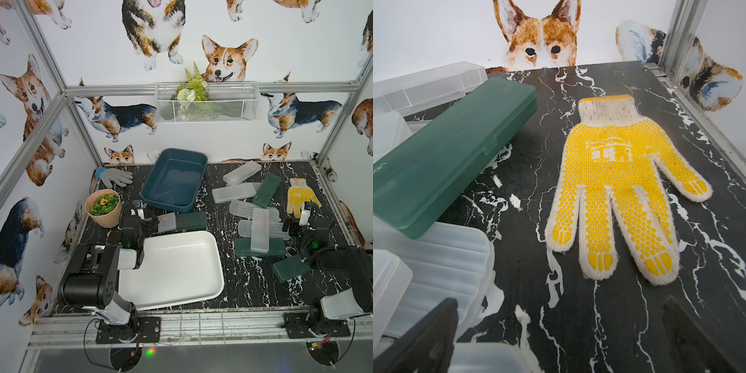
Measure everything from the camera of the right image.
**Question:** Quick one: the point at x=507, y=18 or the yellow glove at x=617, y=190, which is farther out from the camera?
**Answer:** The point at x=507, y=18.

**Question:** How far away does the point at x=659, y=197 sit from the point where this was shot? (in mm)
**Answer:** Around 193 mm.

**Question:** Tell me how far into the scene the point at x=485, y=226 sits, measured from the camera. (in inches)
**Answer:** Around 7.5 in.

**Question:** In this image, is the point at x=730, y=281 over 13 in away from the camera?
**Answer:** No.

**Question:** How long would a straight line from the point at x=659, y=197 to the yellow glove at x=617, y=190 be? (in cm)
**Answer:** Around 3.9 cm.

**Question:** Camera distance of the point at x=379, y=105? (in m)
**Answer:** Around 0.252 m.

